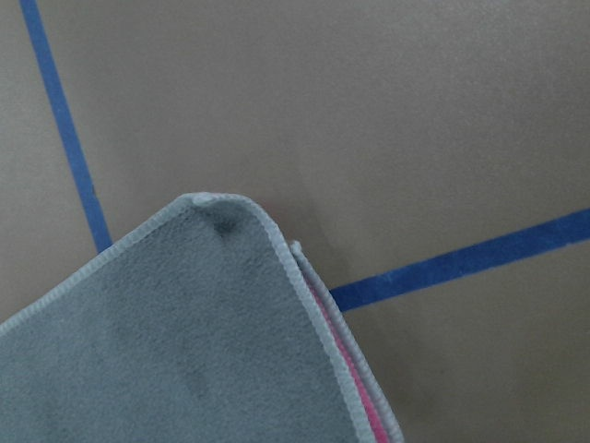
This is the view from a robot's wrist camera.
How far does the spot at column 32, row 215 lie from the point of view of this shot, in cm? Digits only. 22.4
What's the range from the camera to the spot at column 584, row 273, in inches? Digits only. 5.7
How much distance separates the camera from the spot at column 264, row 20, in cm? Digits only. 18.0
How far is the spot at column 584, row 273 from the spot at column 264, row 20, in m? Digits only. 0.156
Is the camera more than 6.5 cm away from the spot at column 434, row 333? yes
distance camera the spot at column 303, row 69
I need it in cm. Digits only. 17.5
